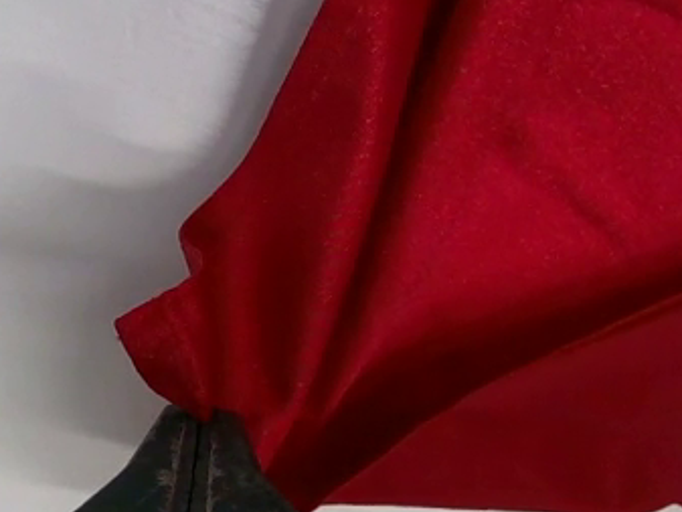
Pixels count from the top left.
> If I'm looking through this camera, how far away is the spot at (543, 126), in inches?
7.7 inches.
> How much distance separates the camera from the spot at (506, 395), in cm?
I'd estimate 21.8 centimeters.
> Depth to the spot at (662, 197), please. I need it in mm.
That's 214 millimeters.
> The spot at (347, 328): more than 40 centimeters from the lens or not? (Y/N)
N
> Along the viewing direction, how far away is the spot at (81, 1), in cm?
Depth: 15.9 centimeters.
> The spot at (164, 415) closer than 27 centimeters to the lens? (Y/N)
Y
